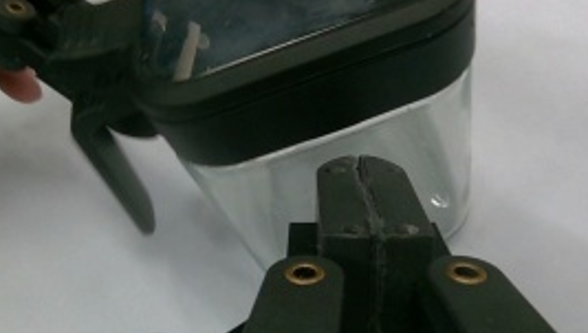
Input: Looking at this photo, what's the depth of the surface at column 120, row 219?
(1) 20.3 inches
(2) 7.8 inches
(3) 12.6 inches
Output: 2
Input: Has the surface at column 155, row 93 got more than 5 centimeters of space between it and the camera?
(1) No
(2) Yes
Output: 2
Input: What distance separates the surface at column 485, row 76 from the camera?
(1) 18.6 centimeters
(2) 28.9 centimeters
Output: 1
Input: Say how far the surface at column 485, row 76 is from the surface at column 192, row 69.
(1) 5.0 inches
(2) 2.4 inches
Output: 1
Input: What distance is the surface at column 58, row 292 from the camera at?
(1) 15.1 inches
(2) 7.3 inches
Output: 2
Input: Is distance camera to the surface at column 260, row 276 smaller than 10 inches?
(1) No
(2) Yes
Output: 2
